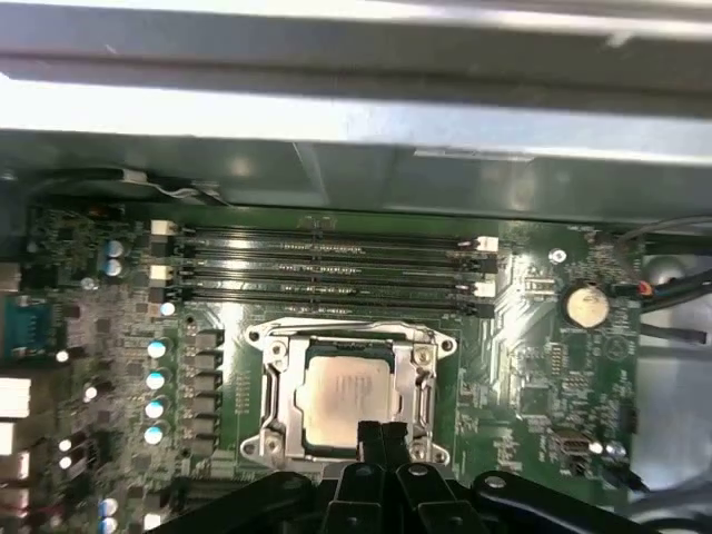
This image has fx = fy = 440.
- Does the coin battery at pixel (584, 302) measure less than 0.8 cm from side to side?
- No.
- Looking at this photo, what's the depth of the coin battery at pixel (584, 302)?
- 21.1 cm.
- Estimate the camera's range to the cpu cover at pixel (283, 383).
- 21.0 cm.
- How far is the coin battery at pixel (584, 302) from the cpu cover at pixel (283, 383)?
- 14.9 cm.
